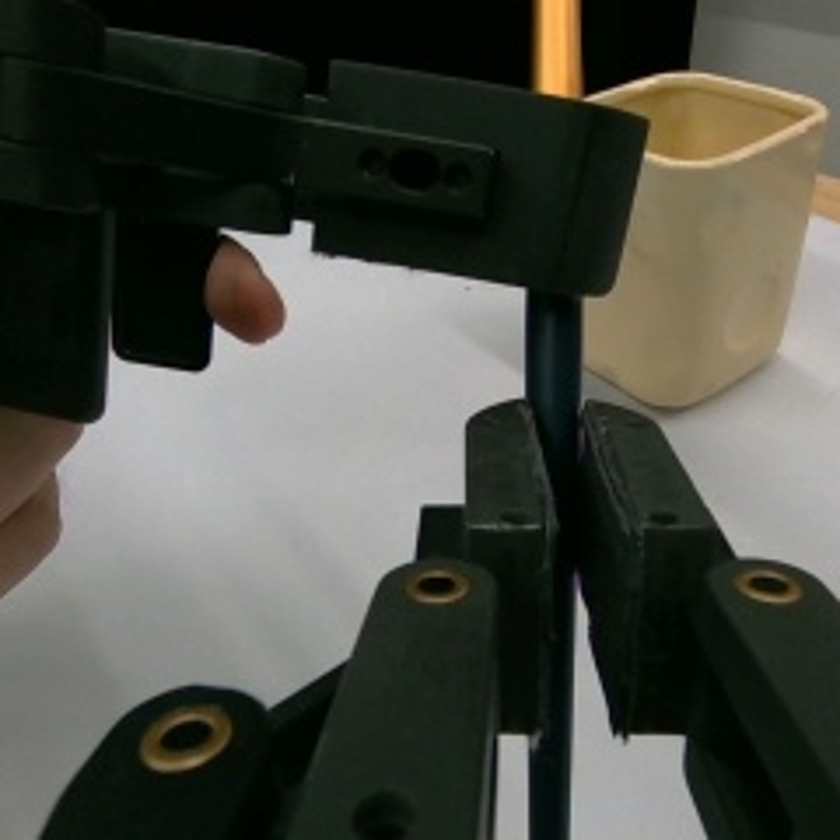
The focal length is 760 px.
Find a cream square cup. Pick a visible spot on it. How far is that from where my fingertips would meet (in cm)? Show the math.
Where the fingertips would meet: at (548, 464), depth: about 11.2 cm
Cream square cup: at (684, 327), depth: about 28.3 cm
Forward = object depth - fingertip depth = 28.3 - 11.2 = 17.1 cm
Right of the fingertips: about 6.4 cm
Down from the fingertips: about -4.1 cm
Straight-line distance = sqrt(forward^2 + right^2 + down^2) = sqrt(17.1^2 + 6.4^2 + (-4.1)^2) = 18.7 cm
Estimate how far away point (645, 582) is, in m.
0.073
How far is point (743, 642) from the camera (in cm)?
6.0
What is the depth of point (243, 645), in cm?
24.5
